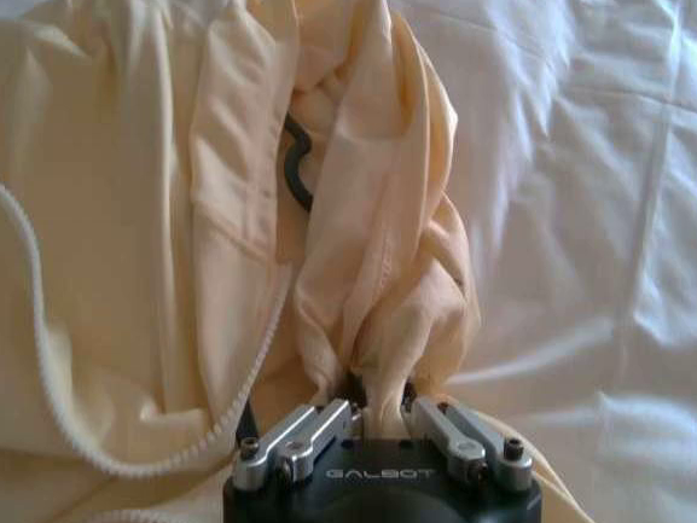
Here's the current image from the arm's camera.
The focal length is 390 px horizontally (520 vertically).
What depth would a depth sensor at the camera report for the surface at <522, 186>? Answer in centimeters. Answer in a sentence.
That's 28.3 centimeters.

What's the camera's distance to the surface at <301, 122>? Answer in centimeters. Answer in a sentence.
I'd estimate 29.8 centimeters.

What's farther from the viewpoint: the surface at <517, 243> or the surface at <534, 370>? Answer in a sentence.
My answer is the surface at <517, 243>.

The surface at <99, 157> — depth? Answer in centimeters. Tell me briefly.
22.9 centimeters from the camera.

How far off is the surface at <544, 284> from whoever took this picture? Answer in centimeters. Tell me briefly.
23.9 centimeters, roughly.

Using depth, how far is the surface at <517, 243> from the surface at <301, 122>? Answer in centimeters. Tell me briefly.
About 16.7 centimeters, straight-line.

